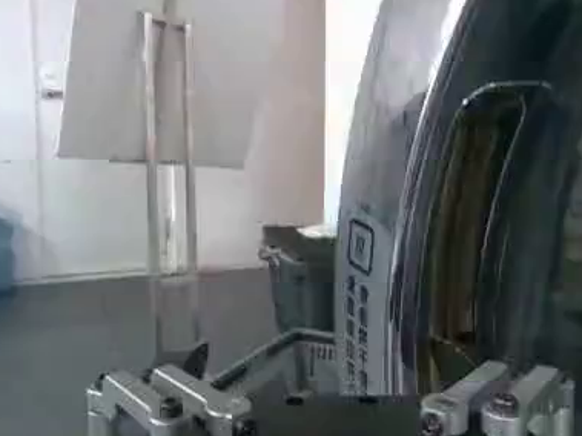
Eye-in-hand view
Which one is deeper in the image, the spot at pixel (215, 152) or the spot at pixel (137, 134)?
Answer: The spot at pixel (215, 152).
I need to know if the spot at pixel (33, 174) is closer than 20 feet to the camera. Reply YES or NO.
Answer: YES.
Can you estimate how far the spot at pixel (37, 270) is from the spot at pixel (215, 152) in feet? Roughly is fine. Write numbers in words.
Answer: Seven feet.
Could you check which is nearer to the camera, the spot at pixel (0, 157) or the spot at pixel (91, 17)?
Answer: The spot at pixel (91, 17).
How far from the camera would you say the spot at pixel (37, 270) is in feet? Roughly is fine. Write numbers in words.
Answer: Eleven feet.
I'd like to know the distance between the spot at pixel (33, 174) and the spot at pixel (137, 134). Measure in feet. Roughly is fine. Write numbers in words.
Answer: Seven feet.
